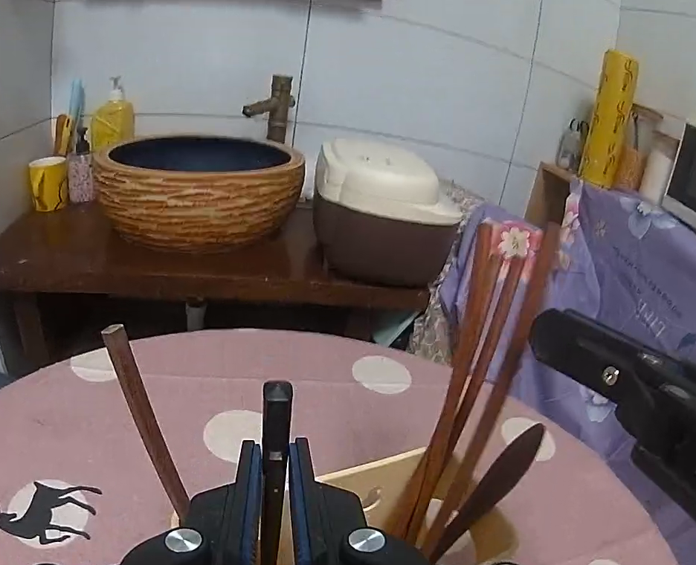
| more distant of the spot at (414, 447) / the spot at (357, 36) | the spot at (357, 36) |
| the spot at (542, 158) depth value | 1209 mm |
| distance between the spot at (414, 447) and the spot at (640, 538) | 281 mm |
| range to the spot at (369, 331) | 803 mm |
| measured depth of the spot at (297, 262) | 757 mm |
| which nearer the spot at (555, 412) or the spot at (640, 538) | the spot at (640, 538) |
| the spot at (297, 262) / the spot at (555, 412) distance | 544 mm |
